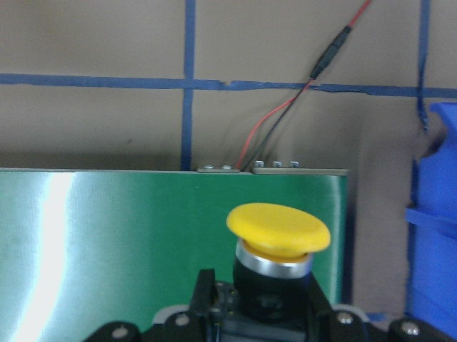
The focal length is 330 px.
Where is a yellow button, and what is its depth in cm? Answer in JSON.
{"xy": [281, 231], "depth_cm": 13.4}
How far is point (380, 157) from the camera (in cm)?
34.1
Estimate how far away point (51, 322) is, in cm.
26.1
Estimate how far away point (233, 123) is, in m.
0.330
